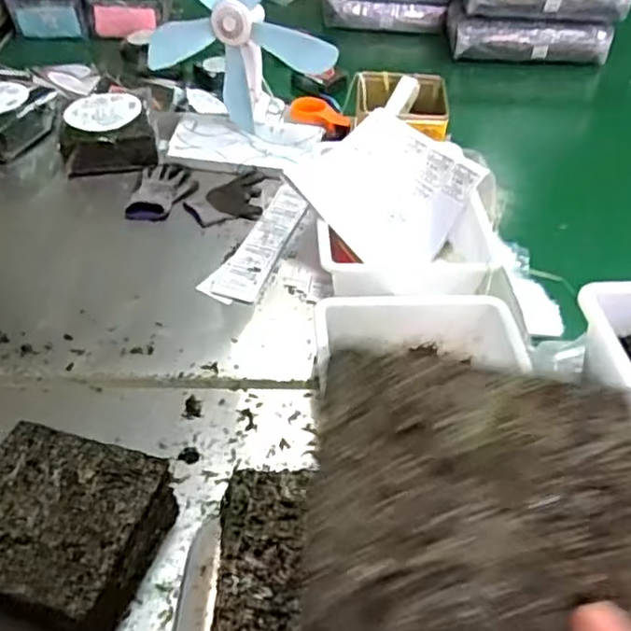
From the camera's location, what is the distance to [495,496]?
355 millimetres

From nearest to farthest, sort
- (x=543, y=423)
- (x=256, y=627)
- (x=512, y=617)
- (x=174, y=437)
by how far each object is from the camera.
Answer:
(x=512, y=617), (x=543, y=423), (x=256, y=627), (x=174, y=437)

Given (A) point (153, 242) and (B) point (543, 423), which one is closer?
(B) point (543, 423)

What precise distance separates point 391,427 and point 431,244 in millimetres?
848

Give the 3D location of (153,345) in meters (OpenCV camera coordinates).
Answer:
(-0.247, 0.046, 1.029)

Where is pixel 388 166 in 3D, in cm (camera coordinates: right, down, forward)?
(13.2, -26.8, 121.6)

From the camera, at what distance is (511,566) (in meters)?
0.341

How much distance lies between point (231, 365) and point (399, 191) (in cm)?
44.6

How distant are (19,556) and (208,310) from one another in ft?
1.595

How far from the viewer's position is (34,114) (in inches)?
56.71

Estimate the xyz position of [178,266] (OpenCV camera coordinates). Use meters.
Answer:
(-0.233, -0.083, 1.150)

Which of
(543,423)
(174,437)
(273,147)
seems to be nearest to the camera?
(543,423)

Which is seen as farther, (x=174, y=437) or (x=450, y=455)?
(x=174, y=437)

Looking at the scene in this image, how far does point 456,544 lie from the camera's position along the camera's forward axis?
1.121 ft

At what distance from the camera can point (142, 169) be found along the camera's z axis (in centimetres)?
133.7

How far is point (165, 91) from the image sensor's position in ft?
7.309

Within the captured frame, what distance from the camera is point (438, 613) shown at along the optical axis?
1.064 ft

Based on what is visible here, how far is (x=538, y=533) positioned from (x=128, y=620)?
1.786ft

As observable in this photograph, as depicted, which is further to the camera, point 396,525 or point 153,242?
point 153,242

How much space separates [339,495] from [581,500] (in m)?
0.131

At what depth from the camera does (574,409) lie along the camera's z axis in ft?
1.249

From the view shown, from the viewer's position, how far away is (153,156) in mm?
1355

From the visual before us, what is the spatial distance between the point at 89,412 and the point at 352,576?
69.4 cm
